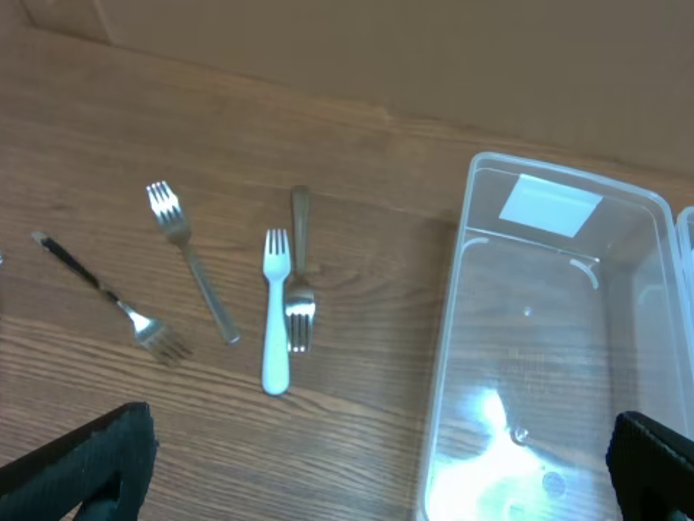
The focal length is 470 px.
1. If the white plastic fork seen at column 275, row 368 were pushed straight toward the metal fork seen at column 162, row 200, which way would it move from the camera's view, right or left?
left
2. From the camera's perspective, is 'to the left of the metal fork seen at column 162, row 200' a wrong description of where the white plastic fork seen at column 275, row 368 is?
yes
